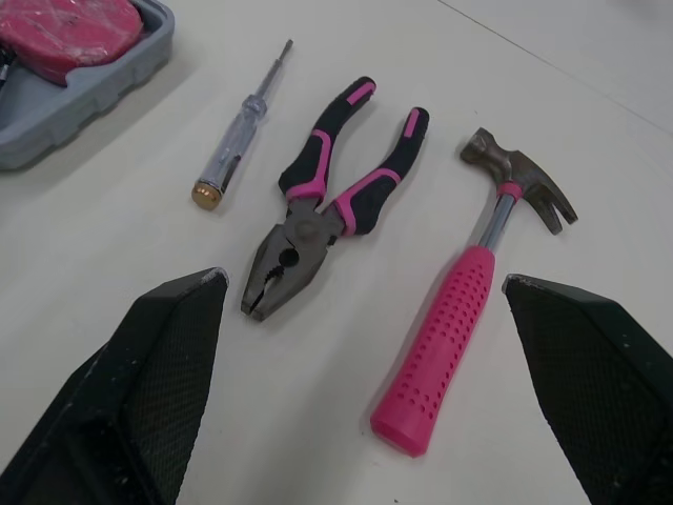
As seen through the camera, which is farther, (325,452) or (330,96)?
(330,96)

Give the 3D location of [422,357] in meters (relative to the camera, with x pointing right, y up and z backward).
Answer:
(0.035, -0.041, -0.165)

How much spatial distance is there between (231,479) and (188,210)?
0.110m

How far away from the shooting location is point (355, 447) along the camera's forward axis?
15.5 cm

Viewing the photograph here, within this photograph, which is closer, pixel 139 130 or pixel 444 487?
pixel 444 487

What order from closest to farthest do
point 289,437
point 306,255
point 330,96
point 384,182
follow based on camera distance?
point 289,437, point 306,255, point 384,182, point 330,96

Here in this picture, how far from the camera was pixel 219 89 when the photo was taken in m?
0.217

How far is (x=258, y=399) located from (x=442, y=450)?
0.074 metres

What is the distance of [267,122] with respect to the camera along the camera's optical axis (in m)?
0.215

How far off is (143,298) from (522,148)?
0.248 meters

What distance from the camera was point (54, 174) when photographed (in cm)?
17.2

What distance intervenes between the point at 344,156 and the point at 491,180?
9.1 cm

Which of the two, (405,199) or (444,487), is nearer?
(444,487)

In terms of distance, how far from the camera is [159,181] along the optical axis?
0.606 ft

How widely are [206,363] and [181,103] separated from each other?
16.4cm

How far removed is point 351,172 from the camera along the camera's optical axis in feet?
0.701

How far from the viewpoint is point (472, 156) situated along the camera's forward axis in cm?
23.8

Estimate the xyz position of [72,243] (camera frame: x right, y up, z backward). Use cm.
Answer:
(-10.4, 0.5, -16.0)

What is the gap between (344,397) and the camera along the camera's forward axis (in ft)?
0.534

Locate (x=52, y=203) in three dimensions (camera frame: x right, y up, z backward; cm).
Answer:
(-11.6, 2.1, -16.5)

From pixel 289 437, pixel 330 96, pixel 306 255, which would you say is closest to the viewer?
pixel 289 437

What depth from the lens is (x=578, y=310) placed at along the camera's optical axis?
73mm

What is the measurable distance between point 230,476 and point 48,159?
0.150 metres
